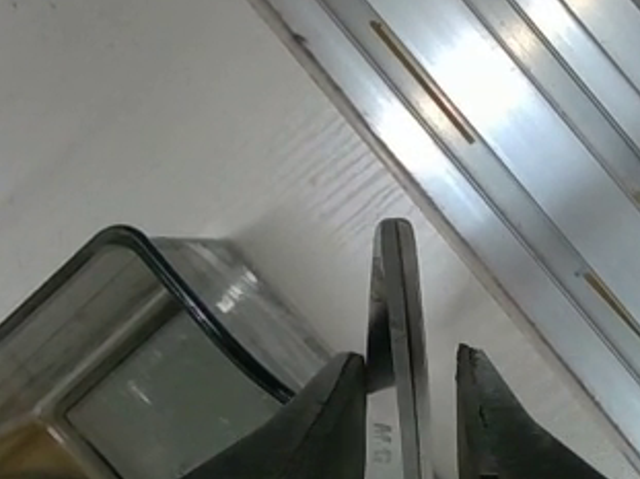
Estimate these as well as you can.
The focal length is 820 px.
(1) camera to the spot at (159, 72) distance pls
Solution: Its depth is about 22.7 cm.
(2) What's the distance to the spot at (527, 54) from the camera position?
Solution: Depth: 22.2 cm.
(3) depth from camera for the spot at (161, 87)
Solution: Roughly 22.7 cm.
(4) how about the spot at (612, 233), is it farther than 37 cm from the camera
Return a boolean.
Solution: False
